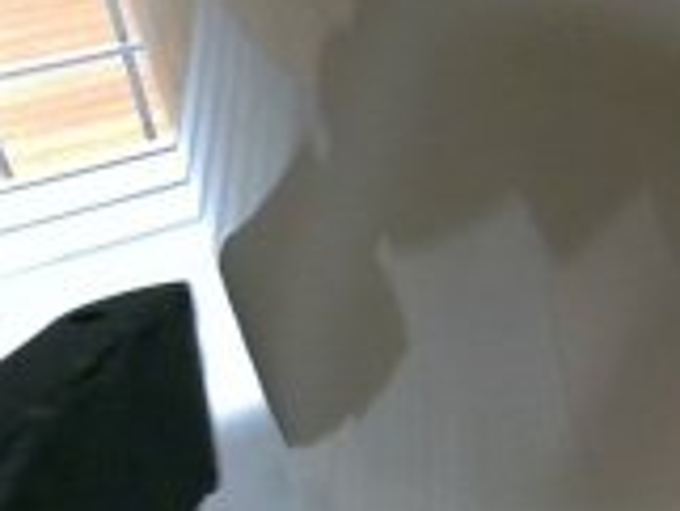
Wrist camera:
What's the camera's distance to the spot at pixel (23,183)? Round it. 19 cm.
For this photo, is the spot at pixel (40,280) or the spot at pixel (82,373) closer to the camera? The spot at pixel (82,373).
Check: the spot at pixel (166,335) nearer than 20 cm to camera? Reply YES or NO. YES.
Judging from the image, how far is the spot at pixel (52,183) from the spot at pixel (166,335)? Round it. 11 cm.
